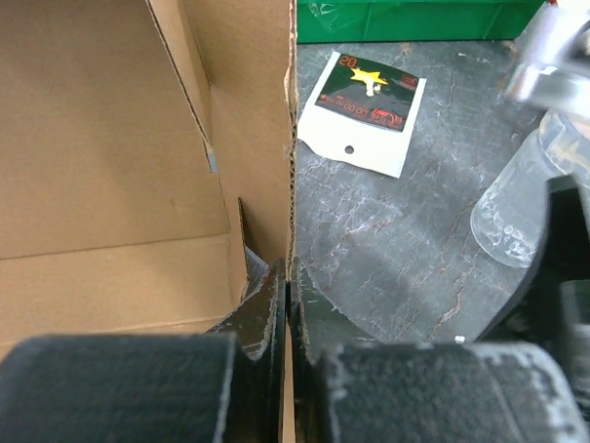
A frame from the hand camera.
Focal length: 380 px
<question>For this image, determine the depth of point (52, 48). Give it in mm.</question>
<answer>~144 mm</answer>
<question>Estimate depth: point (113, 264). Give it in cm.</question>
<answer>~25.0 cm</answer>
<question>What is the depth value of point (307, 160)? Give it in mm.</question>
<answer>~315 mm</answer>
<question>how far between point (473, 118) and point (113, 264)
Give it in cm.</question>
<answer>~32.0 cm</answer>
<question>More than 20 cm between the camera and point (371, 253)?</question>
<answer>Yes</answer>
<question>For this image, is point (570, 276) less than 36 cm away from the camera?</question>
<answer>Yes</answer>
